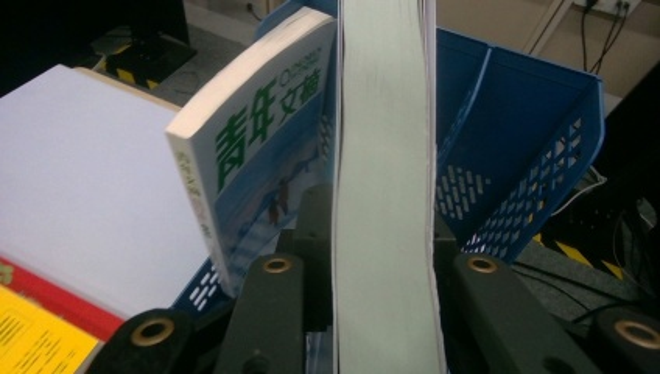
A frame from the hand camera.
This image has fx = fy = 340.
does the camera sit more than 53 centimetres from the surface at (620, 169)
yes
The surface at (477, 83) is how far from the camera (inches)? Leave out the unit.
9.2
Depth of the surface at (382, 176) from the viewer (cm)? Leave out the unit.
7.8
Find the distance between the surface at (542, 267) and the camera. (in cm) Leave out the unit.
119.4
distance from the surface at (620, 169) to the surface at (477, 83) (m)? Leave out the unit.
1.385
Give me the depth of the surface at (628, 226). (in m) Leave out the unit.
1.278
